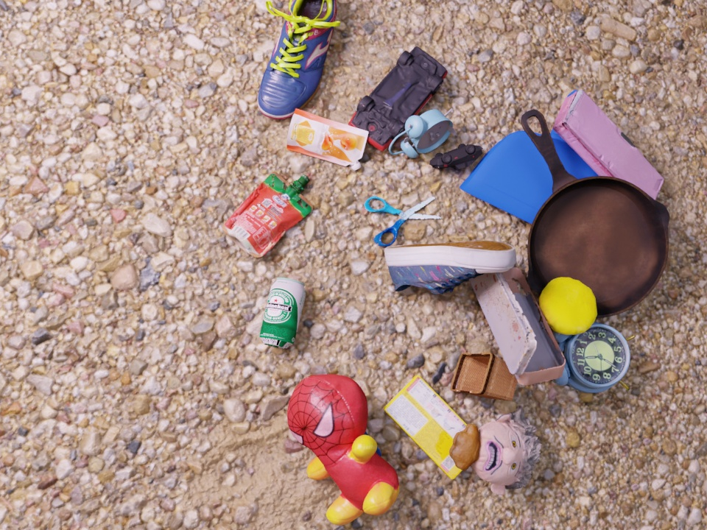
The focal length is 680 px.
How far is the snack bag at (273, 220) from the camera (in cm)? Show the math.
Endpoints: (238, 242), (307, 176)
Actual size ≈ 14.9 cm
Apparent size = √((307 − 238)² + (242 − 176)²) = 95 px
Distance from the camera = focal length × actual size / apparent size = 680 × 14.9 / 95 = 106.7 cm
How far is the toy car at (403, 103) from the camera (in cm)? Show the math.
Endpoints: (438, 62), (368, 142)
Actual size ≈ 17.6 cm
Apparent size = √((438 − 368)² + (142 − 62)²) = 106 px
Distance from the camera = focal length × actual size / apparent size = 680 × 17.6 / 106 = 112.9 cm
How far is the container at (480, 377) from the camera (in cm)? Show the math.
Endpoints: (451, 380), (516, 381)
Actual size ≈ 10.0 cm
Apparent size = √((516 − 451)² + (381 − 380)²) = 65 px
Distance from the camera = focal length × actual size / apparent size = 680 × 10.0 / 65 = 104.6 cm
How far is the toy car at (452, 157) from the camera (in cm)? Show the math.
Endpoints: (433, 167), (481, 148)
Actual size ≈ 8.7 cm
Apparent size = √((481 − 433)² + (167 − 148)²) = 52 px
Distance from the camera = focal length × actual size / apparent size = 680 × 8.7 / 52 = 113.8 cm
